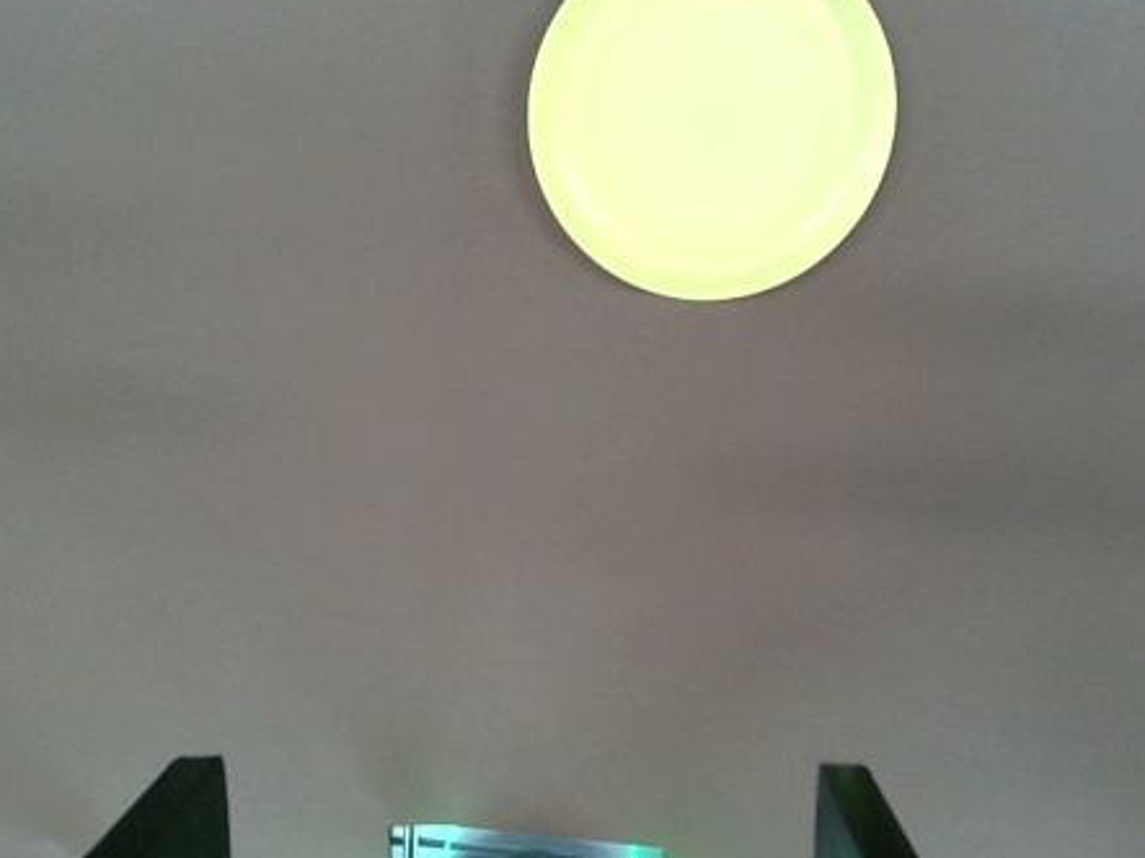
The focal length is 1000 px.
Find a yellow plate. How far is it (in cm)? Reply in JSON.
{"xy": [714, 78], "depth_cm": 50.9}
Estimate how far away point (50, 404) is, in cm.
59.0
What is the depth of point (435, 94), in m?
0.517
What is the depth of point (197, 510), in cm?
61.4
